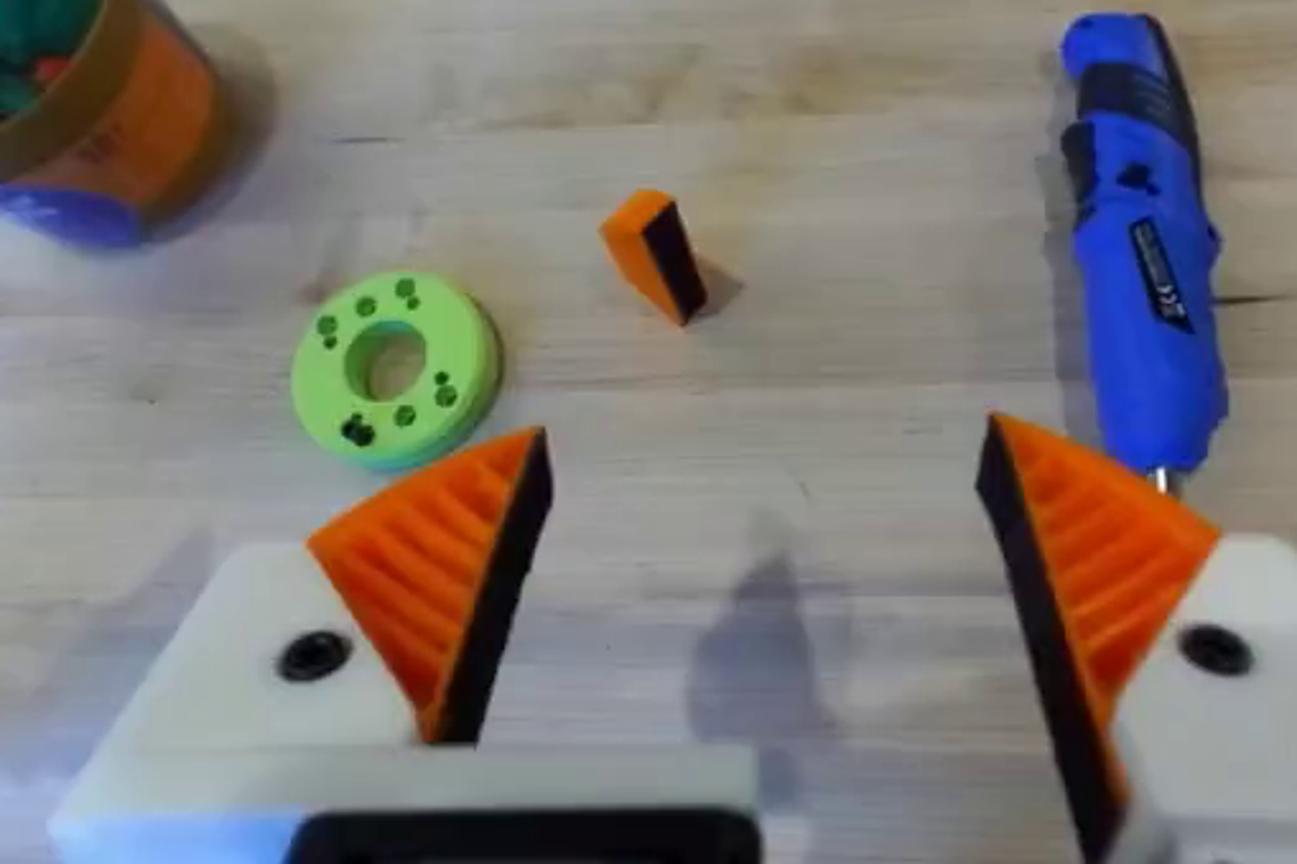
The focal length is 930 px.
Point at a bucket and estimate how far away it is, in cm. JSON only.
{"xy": [95, 164], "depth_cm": 40.8}
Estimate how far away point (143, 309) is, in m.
0.45
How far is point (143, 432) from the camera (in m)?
0.43
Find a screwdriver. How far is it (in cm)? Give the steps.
Location: (1142, 230)
Edge pixels: (1078, 261), (1220, 242)
Span in the image = sqrt((1220 - 1078)**2 + (261 - 242)**2) = 143 px
True span ~ 5.5 cm
Depth = focal length * true span / span in the image = 930 * 5.5 / 143 = 35.8 cm
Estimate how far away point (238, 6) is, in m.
0.51
